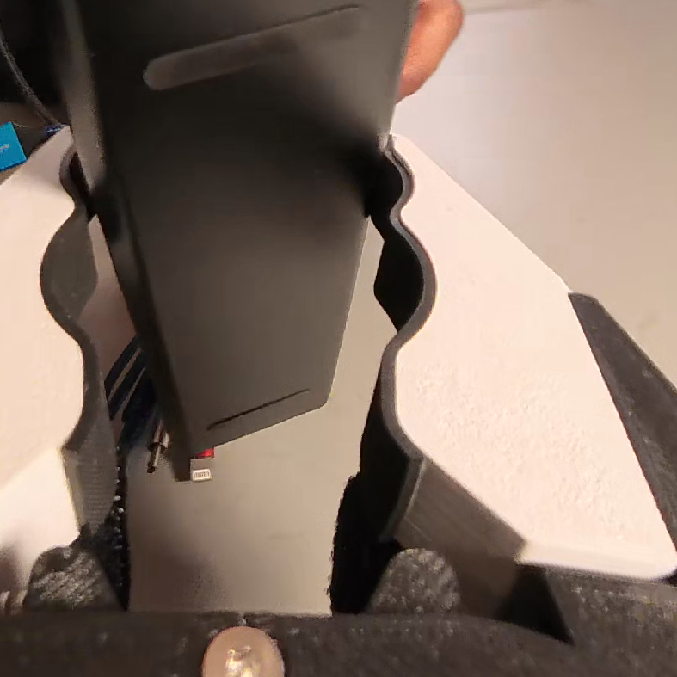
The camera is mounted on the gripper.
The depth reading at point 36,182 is 10.4 cm.
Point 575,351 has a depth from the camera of 9.1 cm.
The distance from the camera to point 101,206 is 10.2 cm.
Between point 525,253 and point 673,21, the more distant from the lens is point 673,21.
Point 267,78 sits 8.7 cm from the camera.
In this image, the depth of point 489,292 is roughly 9.8 cm.
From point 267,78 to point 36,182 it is 4.4 cm.
